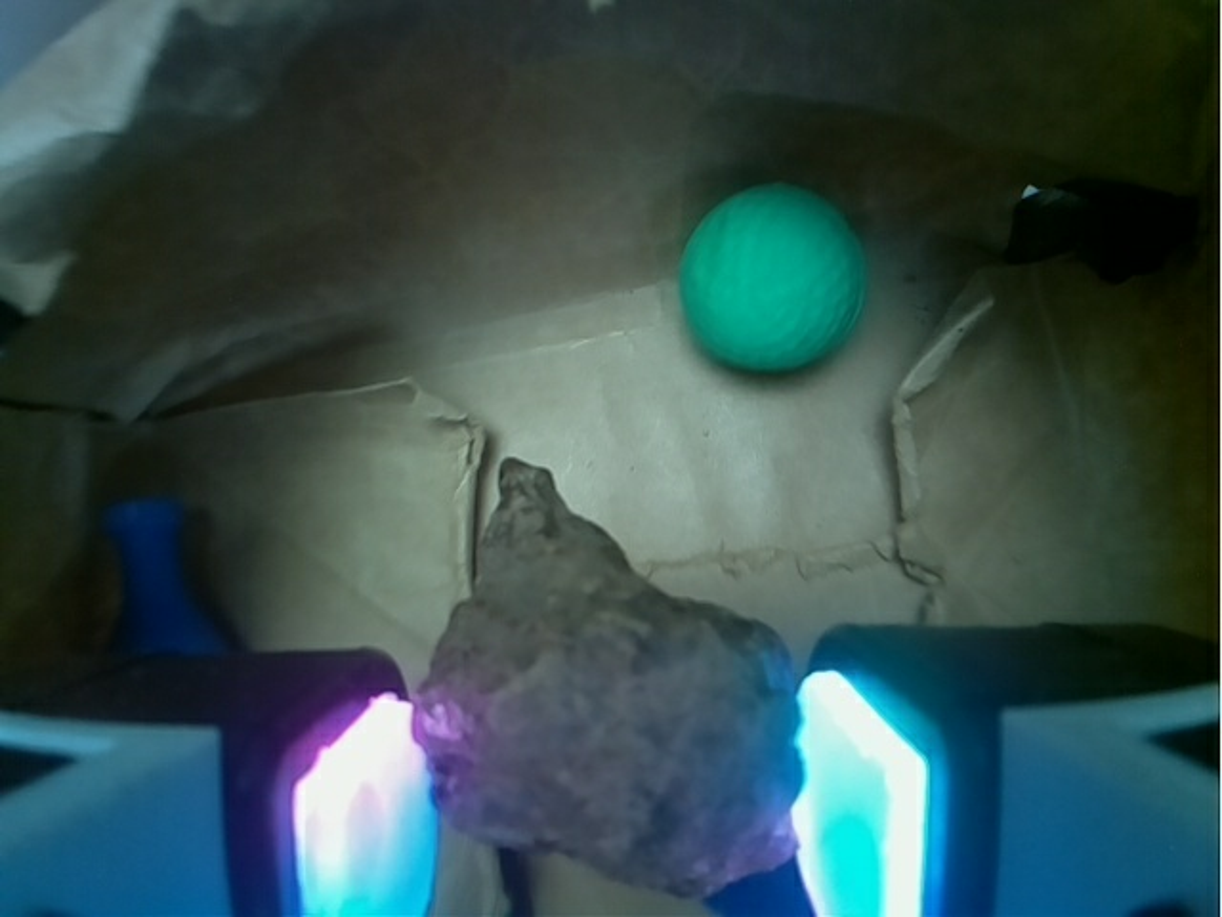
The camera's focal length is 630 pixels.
### What does the ball measure across?
(A) 4.2 cm
(B) 2.1 cm
(A)

### How far into the scene is the ball, counting from the camera?
(A) 13.7 cm
(B) 6.7 cm
(A)

